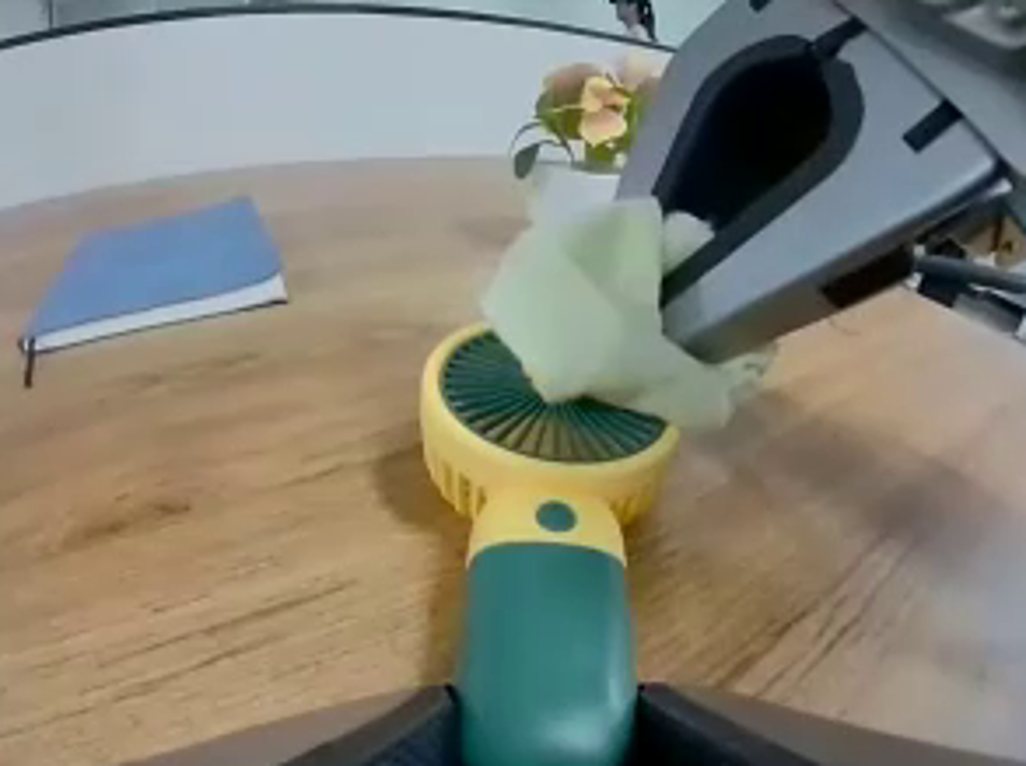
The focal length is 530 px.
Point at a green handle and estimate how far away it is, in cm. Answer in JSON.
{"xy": [544, 687], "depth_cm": 9.5}
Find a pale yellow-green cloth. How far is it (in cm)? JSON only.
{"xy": [576, 302], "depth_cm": 13.1}
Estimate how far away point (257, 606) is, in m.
0.127
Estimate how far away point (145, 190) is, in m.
0.542
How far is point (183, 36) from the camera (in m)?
0.534
